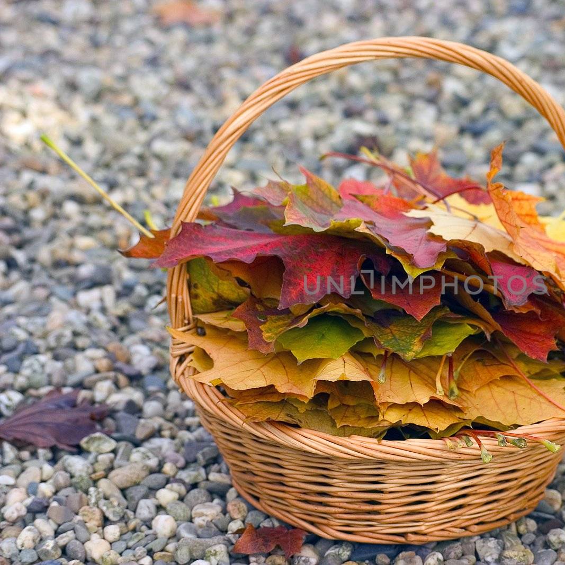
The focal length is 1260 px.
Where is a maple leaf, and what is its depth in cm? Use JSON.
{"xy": [293, 251], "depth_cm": 86.1}
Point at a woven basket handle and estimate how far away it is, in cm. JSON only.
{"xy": [381, 53], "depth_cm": 89.2}
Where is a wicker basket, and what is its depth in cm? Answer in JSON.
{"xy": [367, 464], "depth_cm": 84.9}
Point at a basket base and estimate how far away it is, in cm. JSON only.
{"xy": [386, 489], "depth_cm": 86.3}
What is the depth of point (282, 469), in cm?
87.8
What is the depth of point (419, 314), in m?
0.837
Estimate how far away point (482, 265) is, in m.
0.878
